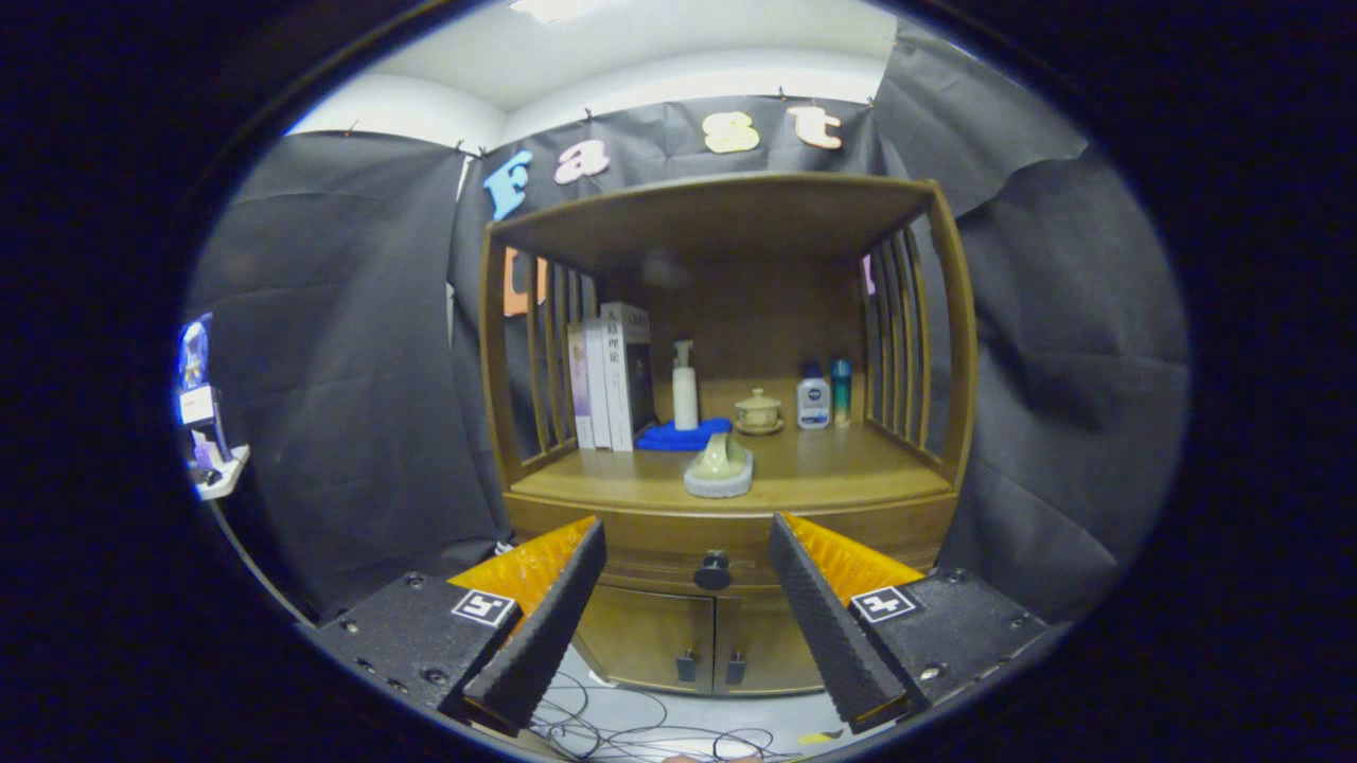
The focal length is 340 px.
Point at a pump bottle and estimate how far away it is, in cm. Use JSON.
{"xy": [685, 387], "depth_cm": 63.0}
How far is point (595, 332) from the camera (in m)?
0.535
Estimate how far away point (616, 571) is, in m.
0.339
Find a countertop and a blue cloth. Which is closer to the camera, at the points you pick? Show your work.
Countertop: at (838, 477), depth ~ 36.9 cm
Blue cloth: at (676, 439), depth ~ 54.8 cm
Comparison: 36.9 < 54.8
Answer: countertop
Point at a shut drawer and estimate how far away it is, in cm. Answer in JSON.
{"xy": [679, 567], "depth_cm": 32.3}
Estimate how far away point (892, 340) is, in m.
0.466
